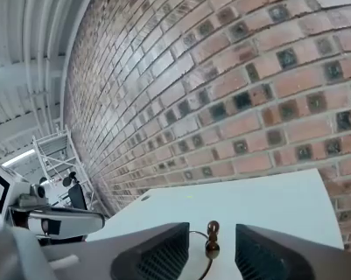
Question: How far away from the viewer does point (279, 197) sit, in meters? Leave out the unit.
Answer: 0.214

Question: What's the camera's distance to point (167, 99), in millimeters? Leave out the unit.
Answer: 497

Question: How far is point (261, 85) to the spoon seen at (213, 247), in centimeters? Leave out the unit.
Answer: 34.9

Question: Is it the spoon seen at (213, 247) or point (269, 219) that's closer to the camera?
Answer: spoon seen at (213, 247)

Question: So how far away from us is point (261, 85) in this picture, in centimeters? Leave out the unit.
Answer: 27.7

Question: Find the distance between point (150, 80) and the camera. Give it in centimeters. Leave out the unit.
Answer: 53.2

